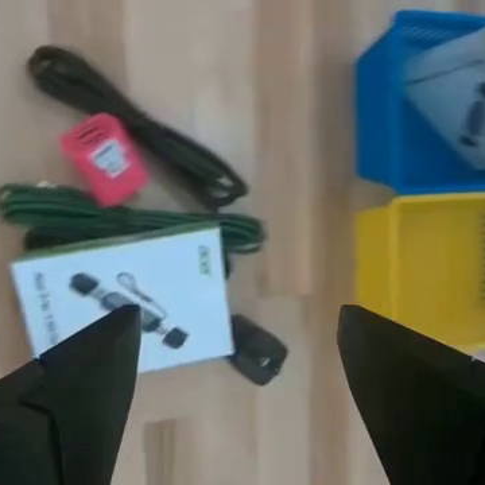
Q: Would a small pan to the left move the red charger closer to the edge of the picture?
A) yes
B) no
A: B
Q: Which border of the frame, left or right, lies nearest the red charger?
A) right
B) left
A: B
